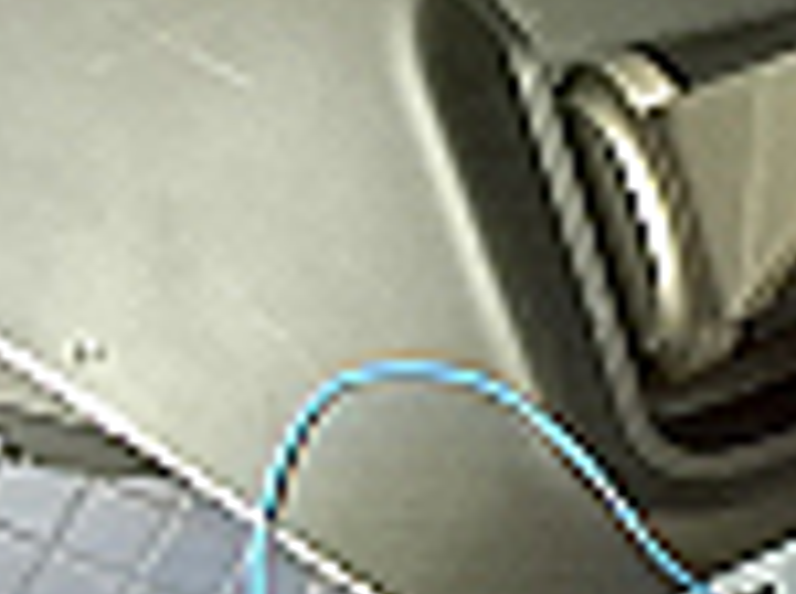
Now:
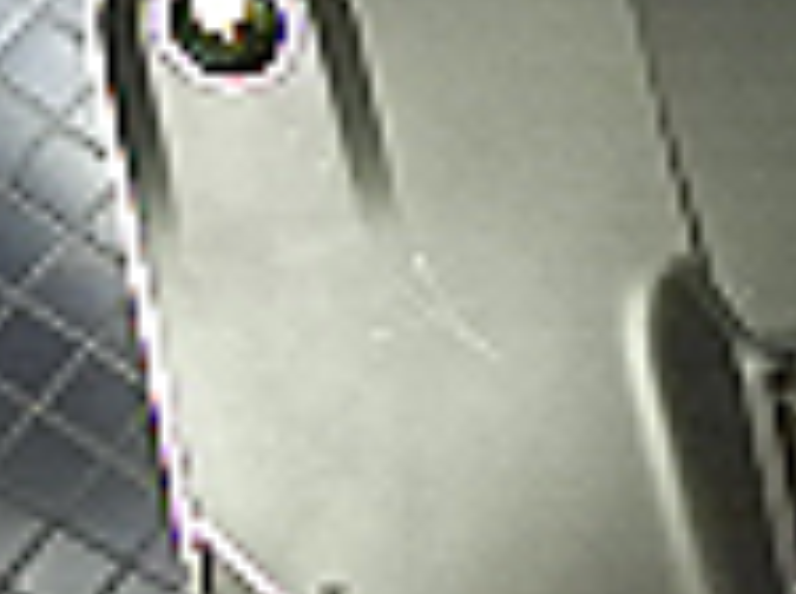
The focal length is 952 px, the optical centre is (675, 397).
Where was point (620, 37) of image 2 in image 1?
out of view
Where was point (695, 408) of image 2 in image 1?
[477, 128]
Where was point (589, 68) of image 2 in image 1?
out of view
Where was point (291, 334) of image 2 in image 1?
out of view
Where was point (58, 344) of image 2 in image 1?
out of view
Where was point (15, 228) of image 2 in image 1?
out of view
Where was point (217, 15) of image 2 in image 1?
out of view
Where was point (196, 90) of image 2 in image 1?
out of view
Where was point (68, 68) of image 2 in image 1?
out of view
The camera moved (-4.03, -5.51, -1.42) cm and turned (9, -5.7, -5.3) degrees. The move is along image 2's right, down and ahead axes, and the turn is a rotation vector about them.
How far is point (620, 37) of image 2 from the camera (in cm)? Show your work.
Match in image 1: out of view, so can't triangulate
Depth by eye ≈ 42.9 cm
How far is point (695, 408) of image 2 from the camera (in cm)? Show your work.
Match in image 1: (477, 128)
Lens distortion: small
Corrected for the turn = (477, 128) rotated by (-9, 5.7, 5.3) degrees = (596, 274)
Shift in y = 274 - 408 = -134 px
Pixels from centre = 274 - 397 = -123 px
Depth = (focal length * move down - pixels from centre * move ahead) / shift = (952 * (-5.51) - (-123) * (-1.42)) / (-134) = (-5245.52 - 174.66) / (-134) = -5420.18 / (-134) = 40.4 cm
